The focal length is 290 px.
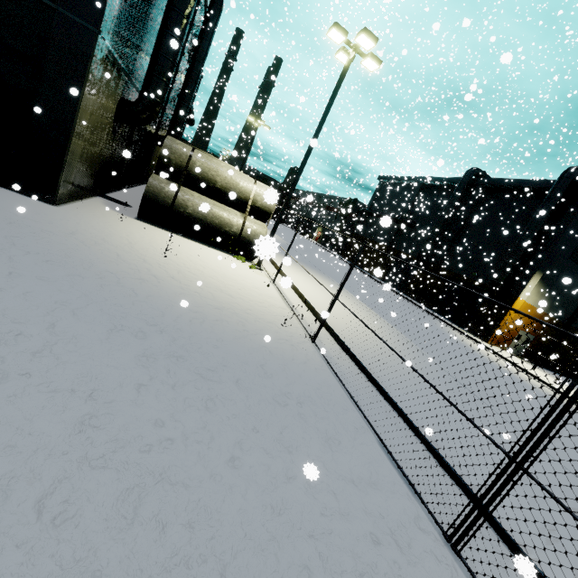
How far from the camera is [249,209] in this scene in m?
14.4

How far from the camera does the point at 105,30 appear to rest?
8258 mm

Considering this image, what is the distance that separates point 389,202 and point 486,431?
46426 mm

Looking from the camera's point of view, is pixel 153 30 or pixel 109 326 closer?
pixel 109 326

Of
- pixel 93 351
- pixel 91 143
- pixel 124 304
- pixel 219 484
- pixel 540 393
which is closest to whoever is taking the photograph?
pixel 219 484

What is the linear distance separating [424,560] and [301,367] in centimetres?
362

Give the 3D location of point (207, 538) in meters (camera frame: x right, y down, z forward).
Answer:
(-0.73, 2.22, 2.57)

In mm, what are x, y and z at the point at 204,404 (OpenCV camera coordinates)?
(-1188, 1620, 4066)

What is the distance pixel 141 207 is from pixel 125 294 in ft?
24.9

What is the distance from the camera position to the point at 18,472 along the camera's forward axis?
7.90ft

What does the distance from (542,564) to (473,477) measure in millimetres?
1283

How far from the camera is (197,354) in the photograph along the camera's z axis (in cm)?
511

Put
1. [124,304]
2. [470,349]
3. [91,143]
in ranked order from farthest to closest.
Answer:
1. [470,349]
2. [91,143]
3. [124,304]

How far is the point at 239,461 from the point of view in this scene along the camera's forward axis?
347cm

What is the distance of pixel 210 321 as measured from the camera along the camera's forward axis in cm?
653

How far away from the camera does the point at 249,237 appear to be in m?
13.8

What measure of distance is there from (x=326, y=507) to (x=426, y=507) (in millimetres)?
1728

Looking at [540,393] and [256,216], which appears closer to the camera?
[256,216]

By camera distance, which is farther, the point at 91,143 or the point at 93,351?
the point at 91,143

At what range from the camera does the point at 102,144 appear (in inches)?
474

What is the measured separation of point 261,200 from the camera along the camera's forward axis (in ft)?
46.9

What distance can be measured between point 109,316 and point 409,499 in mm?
5507

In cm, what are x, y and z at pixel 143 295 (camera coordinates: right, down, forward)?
(-314, 15, 623)
